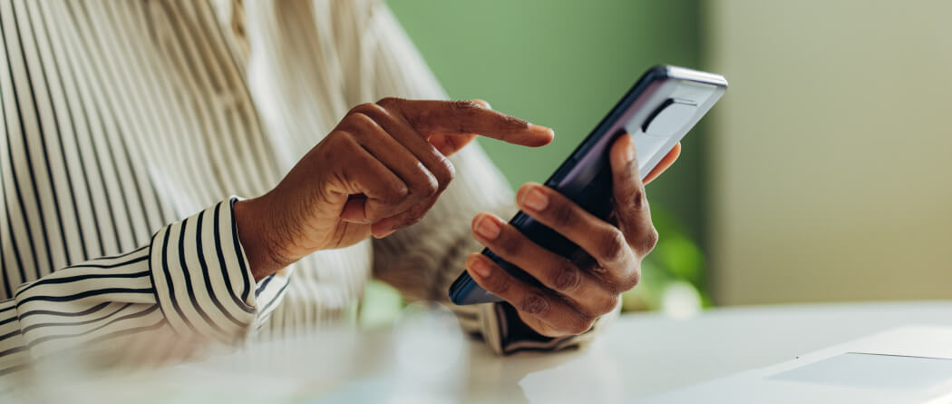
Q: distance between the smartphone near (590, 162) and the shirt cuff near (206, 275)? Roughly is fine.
20 centimeters
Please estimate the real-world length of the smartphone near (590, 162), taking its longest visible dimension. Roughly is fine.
15 centimeters
